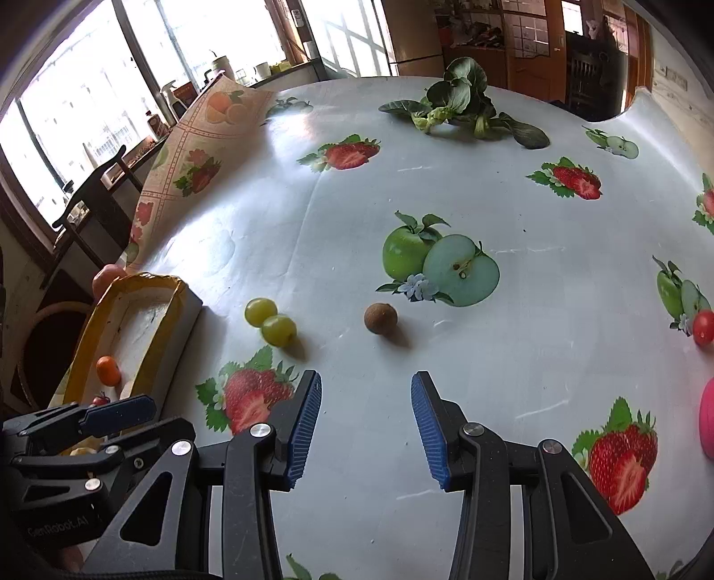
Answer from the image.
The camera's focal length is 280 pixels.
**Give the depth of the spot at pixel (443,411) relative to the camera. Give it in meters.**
About 0.087 m.

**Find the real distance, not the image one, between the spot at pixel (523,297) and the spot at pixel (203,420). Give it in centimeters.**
About 25.9 cm.

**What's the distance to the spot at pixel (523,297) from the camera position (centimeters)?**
About 17.0 cm.

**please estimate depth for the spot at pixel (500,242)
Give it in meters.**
About 0.195 m.

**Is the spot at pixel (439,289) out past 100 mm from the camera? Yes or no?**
Yes.

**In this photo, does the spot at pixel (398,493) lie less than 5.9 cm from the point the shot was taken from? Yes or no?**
No.

